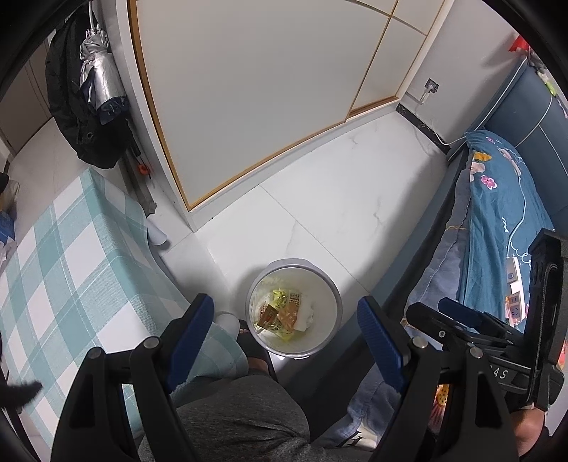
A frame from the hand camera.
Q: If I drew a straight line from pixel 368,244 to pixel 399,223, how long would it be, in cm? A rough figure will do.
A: 21 cm
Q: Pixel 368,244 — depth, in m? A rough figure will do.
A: 0.76 m
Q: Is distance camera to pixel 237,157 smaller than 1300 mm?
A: yes
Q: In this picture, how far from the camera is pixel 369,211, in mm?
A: 823 mm
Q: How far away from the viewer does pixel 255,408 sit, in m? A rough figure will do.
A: 0.15 m
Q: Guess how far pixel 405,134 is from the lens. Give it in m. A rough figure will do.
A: 1.11 m
